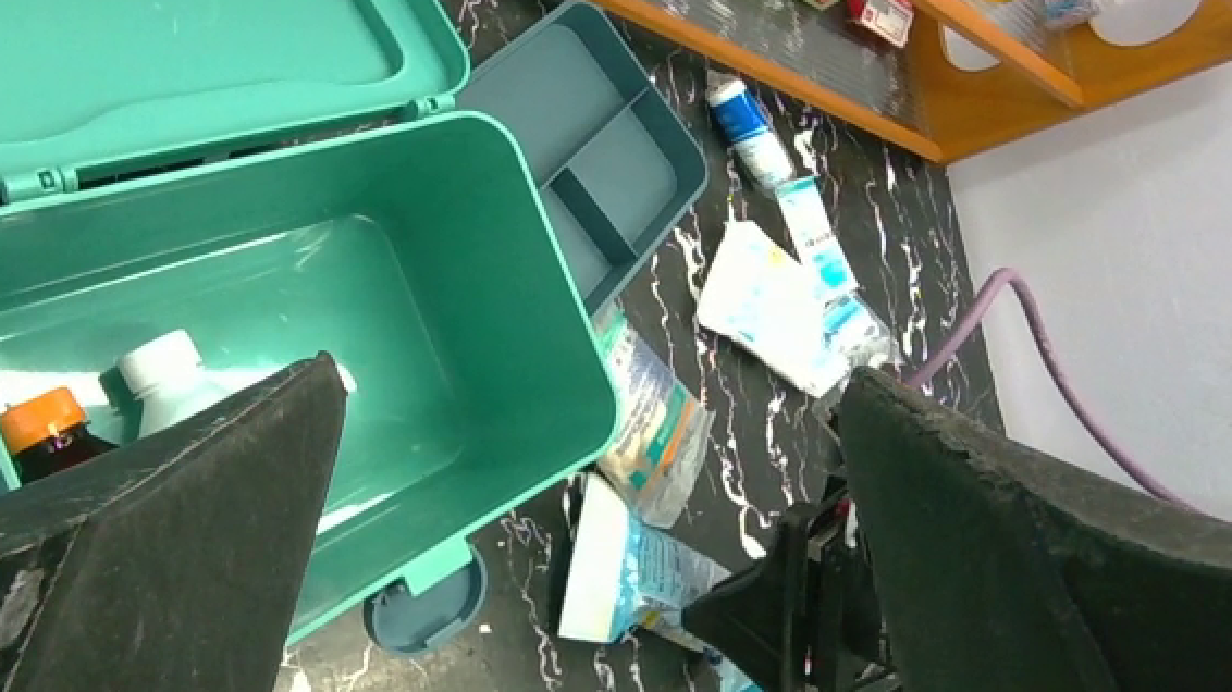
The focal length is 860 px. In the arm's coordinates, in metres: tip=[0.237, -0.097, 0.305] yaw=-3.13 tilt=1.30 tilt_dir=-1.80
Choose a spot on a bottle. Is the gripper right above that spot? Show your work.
Bottle: pixel (48, 438)
Where the gripper would land: (161, 486)
Offset right in the image ≈ -0.049 m
Offset up in the image ≈ 0.013 m
Image right, in the arm's axes = (cos(yaw), sin(yaw)) = (cos(-3.13), sin(-3.13)) = (-1.000, -0.012)
Image up, in the arm's axes = (-sin(yaw), cos(yaw)) = (0.012, -1.000)
Move = offset right × image right + offset up × image up = -0.049 × (-1.000, -0.012) + 0.013 × (0.012, -1.000) = (0.049, -0.012) m
Target = tip + move = (0.237, -0.097) + (0.049, -0.012) = (0.286, -0.109) m
Distance to move = √(0.049² + (-0.012)²) = 0.050 m
Lined up (within 0.02 m)? 0.050 ≥ 0.02, so no
